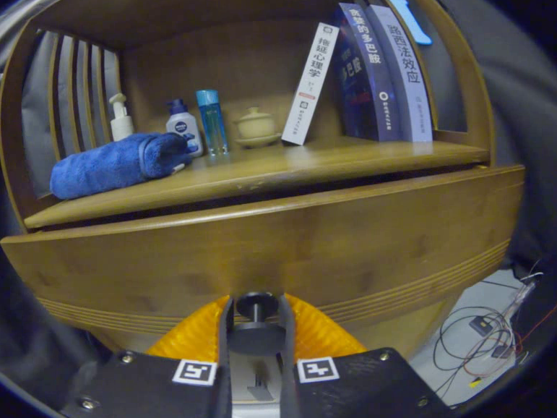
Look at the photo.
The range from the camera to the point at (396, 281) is 6 inches.
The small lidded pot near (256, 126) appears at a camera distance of 15 inches.
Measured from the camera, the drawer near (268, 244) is 5 inches away.
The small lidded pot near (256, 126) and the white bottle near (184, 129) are 5 inches apart.
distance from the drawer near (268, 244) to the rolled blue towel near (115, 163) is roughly 7 inches
